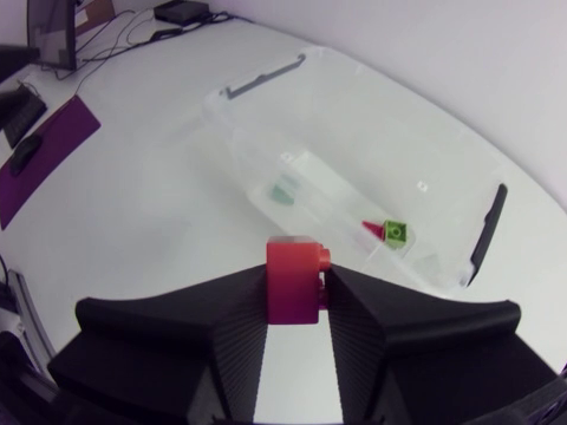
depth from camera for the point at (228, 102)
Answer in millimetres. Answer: 264 millimetres.
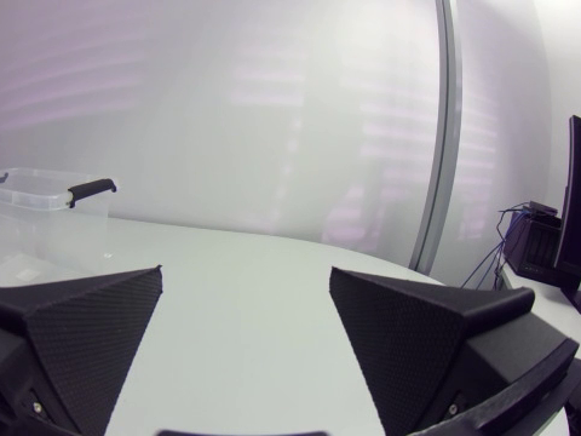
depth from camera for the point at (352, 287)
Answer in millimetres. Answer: 90 millimetres.
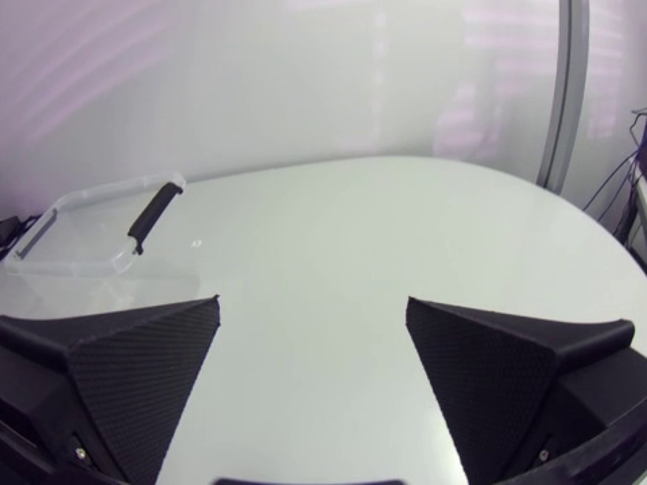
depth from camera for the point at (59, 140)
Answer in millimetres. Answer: 617 millimetres.
